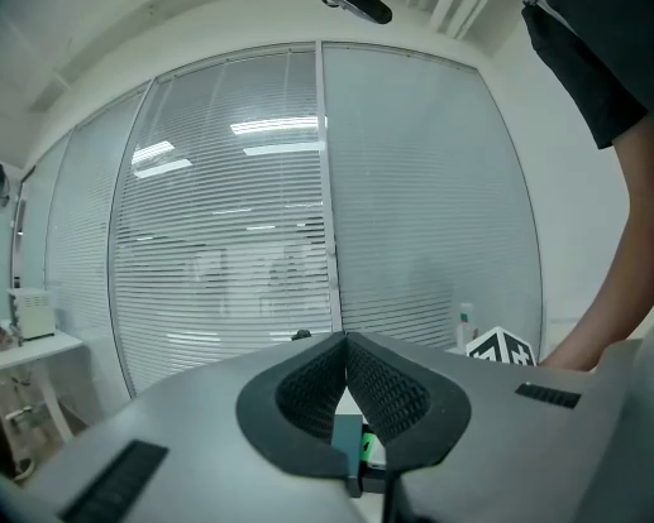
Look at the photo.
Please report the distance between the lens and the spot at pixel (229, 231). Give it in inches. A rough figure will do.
27 in
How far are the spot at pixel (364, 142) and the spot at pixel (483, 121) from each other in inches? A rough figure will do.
31 in
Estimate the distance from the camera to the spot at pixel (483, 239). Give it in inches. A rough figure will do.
27 in
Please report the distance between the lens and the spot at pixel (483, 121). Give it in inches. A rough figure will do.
28 in
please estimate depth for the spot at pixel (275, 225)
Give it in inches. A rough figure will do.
27 in
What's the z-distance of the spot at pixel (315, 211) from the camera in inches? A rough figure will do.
26 in
